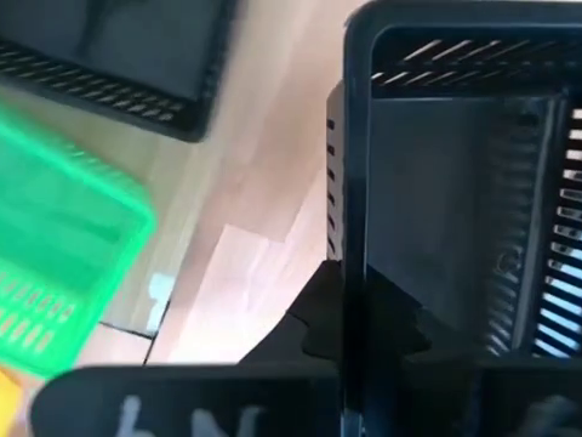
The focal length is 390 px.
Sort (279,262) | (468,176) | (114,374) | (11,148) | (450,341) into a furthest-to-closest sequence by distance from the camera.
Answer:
(279,262)
(11,148)
(468,176)
(450,341)
(114,374)

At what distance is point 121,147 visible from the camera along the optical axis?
0.820 ft

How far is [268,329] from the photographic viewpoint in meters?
0.306

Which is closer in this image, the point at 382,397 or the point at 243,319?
the point at 382,397

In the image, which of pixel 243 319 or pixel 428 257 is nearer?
pixel 428 257

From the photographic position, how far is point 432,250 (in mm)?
194

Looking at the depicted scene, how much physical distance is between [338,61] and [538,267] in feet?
0.567

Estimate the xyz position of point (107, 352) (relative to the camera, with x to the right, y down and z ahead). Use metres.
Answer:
(-0.135, 0.098, 0.287)

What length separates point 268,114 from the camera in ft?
0.851

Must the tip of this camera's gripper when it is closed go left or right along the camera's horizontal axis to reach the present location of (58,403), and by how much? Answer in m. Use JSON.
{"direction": "left", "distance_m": 0.032}

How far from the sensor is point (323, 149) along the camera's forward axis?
0.270 meters

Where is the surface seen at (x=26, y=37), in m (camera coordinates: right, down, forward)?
(-0.145, -0.099, 0.212)

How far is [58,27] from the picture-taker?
0.212 metres

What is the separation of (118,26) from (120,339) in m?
0.207

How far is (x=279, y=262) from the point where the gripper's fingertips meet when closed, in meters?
0.183

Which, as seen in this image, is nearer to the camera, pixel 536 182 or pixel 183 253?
pixel 536 182

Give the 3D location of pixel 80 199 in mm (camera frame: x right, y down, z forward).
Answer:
(-131, -12, 244)

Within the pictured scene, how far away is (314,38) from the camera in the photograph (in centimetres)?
24.7

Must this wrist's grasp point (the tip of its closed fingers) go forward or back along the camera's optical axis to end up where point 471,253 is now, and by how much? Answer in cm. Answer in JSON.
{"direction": "forward", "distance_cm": 9.1}

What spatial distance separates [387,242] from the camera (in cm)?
18.6

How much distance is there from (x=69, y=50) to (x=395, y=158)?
0.187 meters

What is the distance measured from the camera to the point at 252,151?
26.6 centimetres

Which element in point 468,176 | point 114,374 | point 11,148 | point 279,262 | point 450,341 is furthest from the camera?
point 279,262

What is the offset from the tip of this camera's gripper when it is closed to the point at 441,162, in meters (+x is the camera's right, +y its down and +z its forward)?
(0.060, -0.045, 0.076)

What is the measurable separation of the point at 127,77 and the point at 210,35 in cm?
5.2

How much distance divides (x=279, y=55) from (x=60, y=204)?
0.168 meters

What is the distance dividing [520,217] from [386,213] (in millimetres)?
78
